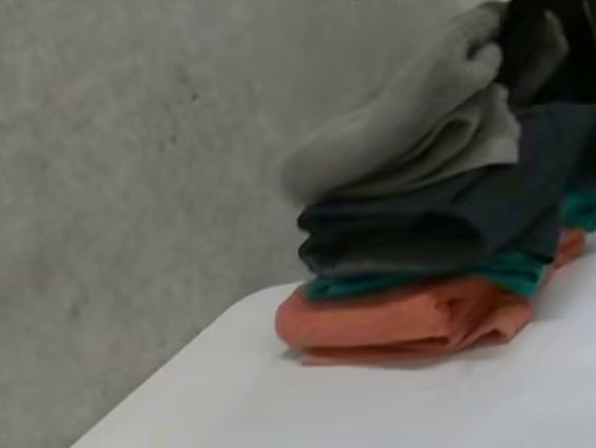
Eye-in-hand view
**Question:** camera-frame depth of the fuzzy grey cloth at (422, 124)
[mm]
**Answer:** 586

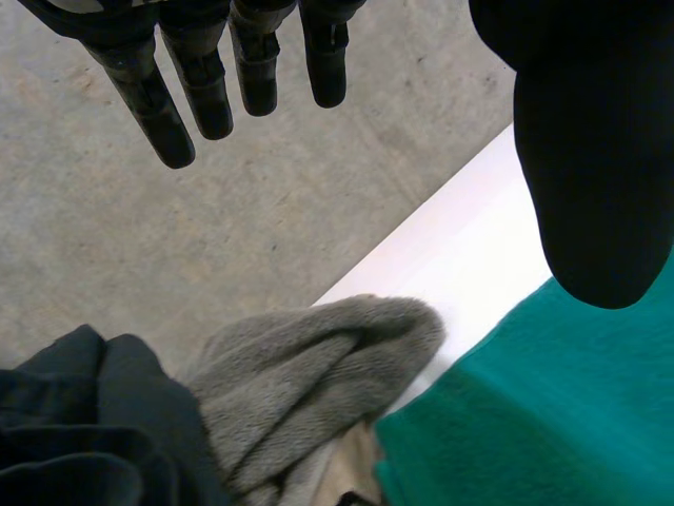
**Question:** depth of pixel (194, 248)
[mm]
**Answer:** 557

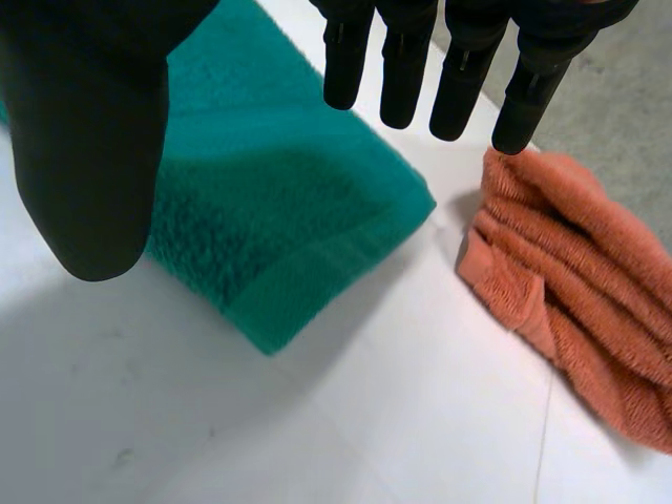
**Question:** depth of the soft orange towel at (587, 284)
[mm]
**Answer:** 222

